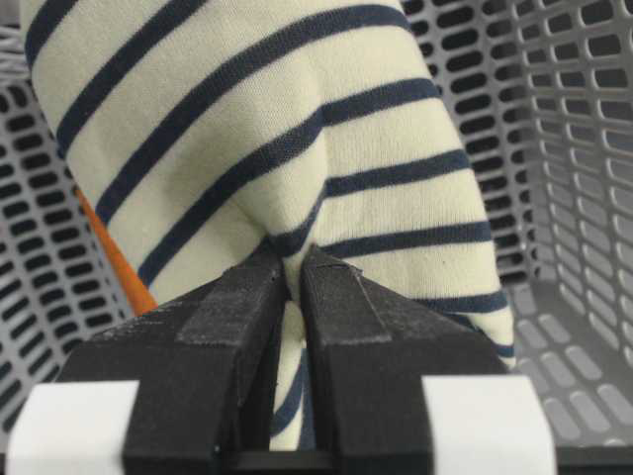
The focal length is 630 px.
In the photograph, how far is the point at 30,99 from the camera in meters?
0.43

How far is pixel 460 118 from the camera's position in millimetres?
460

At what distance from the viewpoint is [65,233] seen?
475 millimetres

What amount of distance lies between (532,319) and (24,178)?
0.37m

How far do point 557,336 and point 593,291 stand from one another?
43 millimetres

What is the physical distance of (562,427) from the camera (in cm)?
35.5

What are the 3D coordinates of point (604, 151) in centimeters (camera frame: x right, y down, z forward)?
(16.6, -4.5, 34.7)

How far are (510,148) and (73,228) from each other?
330 mm

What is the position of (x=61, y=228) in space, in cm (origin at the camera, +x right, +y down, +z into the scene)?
(-18.0, -0.4, 46.5)

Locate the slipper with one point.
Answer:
(268, 148)

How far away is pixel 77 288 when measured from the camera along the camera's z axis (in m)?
0.48

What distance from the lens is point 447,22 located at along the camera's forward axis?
1.463 ft

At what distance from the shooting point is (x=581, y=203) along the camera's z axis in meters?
0.40

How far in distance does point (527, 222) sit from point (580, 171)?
3.43 inches

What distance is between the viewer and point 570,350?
40.5 cm
